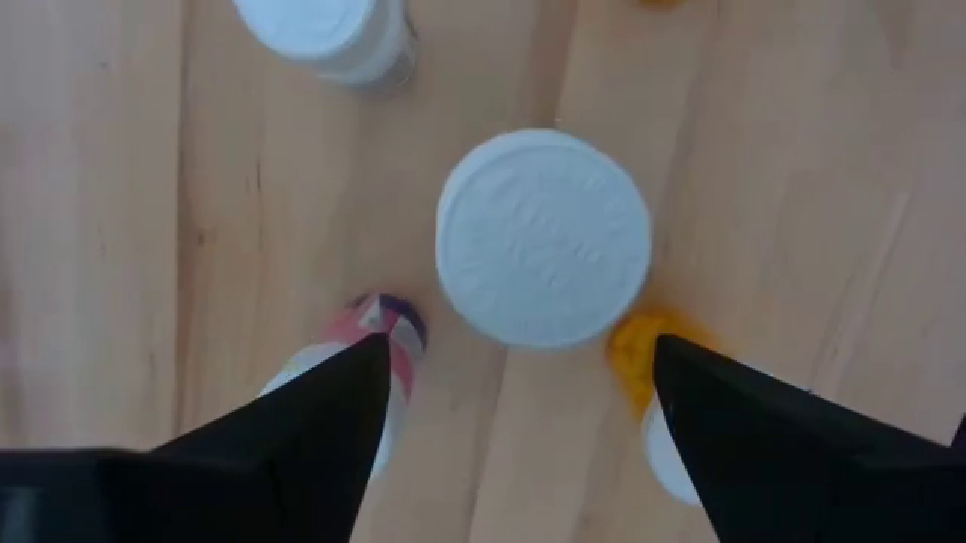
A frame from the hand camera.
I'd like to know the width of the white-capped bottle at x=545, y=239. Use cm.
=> 4.7
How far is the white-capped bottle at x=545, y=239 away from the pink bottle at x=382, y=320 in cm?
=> 8.9
